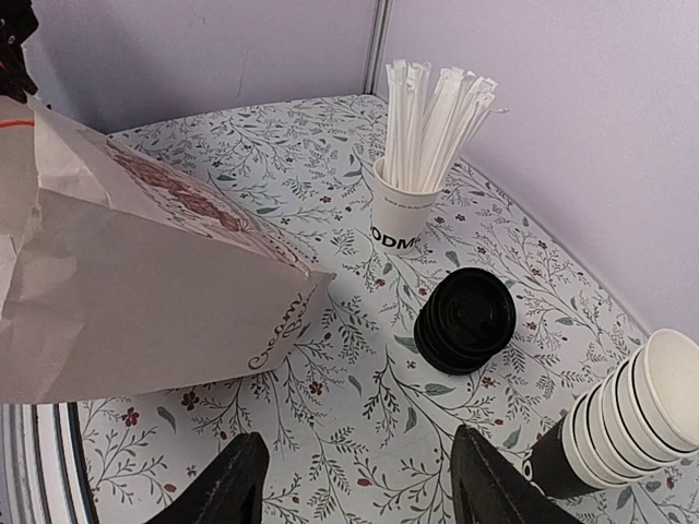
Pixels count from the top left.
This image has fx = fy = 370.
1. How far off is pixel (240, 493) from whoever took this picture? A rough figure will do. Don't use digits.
eight centimetres
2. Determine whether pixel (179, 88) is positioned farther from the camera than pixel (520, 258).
yes
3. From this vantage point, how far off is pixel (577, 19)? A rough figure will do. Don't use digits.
forty-two centimetres
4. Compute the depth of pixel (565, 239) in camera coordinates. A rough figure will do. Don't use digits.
fifty-seven centimetres
